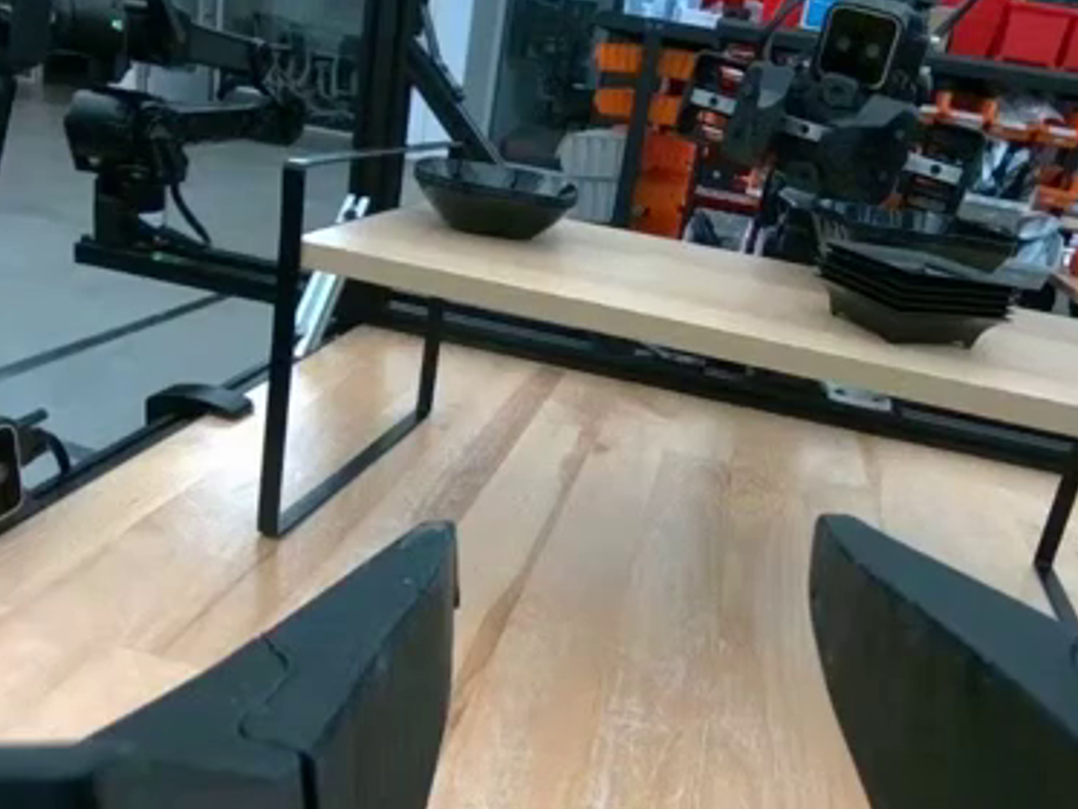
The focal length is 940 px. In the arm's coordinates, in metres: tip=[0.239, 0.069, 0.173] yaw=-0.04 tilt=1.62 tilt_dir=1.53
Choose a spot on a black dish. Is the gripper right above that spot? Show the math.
Black dish: pixel (495, 200)
Where the gripper would land: below the image
Offset right in the image ≈ -0.030 m
Offset up in the image ≈ 0.378 m
Image right, in the arm's axes = (cos(yaw), sin(yaw)) = (cos(-0.04), sin(-0.04)) = (0.999, -0.040)
Image up, in the arm's axes = (-sin(yaw), cos(yaw)) = (0.040, 0.999)
Move = offset right · image right + offset up · image up = -0.030 · (0.999, -0.040) + 0.378 · (0.040, 0.999) = (-0.015, 0.379) m
Target = tip + move = (0.239, 0.069) + (-0.015, 0.379) = (0.224, 0.448) m
Length of the move = √((-0.015)² + 0.379²) = 0.379 m
Lined up (within 0.02 m)? 0.379 ≥ 0.02, so no
